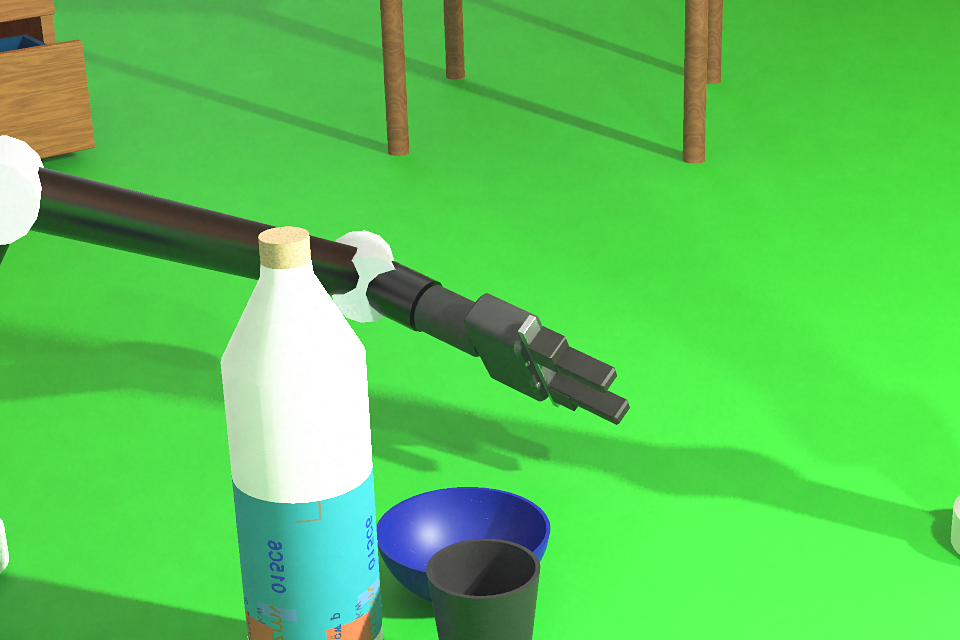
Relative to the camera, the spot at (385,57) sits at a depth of 7.0 ft.
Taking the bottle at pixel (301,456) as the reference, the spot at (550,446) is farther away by 1.3 ft.
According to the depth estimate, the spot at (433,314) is 4.5 ft from the camera.
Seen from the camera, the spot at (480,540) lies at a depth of 3.6 ft.
